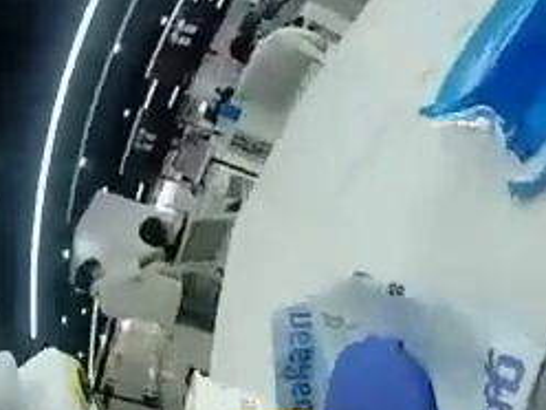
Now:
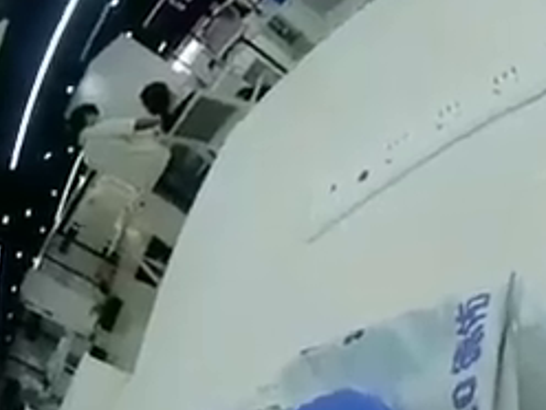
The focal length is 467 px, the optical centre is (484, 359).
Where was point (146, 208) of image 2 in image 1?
[175, 340]
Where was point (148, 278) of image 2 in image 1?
hidden
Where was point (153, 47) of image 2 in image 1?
[131, 195]
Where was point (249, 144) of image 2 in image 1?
[255, 217]
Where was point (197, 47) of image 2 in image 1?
[171, 186]
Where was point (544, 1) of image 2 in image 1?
[426, 19]
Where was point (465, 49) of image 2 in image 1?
[386, 72]
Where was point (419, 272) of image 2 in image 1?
[388, 190]
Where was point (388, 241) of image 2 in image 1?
[367, 190]
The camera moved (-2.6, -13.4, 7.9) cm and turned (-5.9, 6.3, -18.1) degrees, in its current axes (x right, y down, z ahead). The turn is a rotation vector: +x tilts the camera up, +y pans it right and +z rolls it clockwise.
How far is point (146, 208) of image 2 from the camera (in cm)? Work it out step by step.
Match in image 1: (175, 340)
Lens distortion: too large to triangulate
Depth ~ 330.3 cm
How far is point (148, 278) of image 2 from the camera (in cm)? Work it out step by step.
Match in image 1: hidden, so can't triangulate
Depth ~ 400.6 cm
